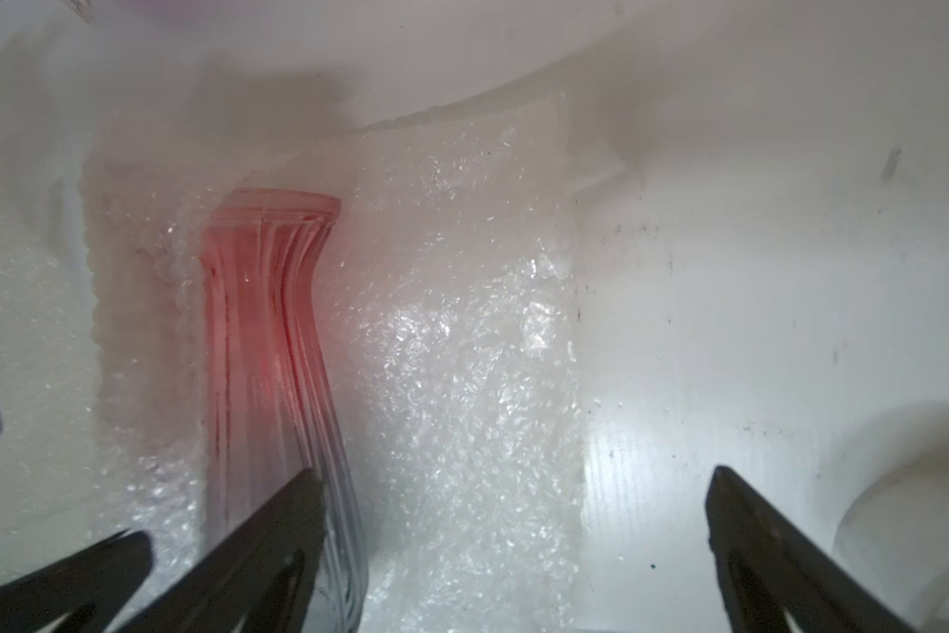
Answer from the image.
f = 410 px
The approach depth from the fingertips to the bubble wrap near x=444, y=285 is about 131 mm.
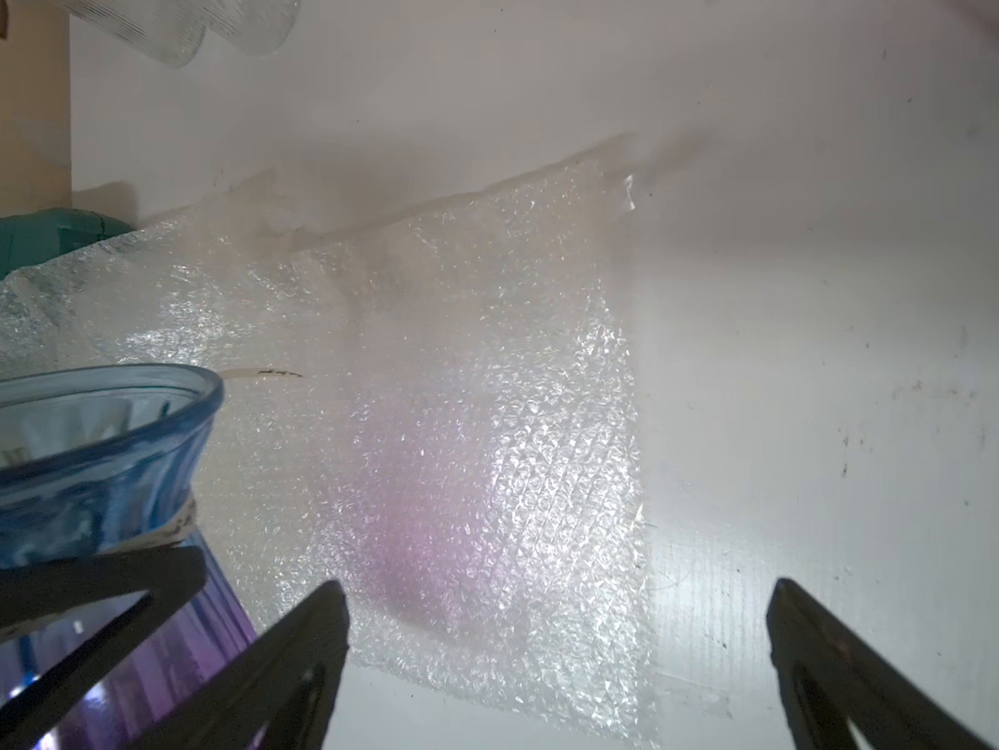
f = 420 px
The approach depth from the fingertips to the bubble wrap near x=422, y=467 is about 160 mm.
